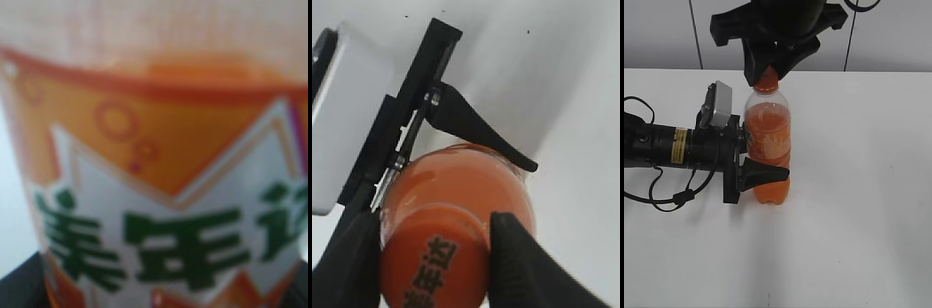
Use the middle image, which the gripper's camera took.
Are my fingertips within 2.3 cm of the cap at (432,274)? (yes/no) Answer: Yes.
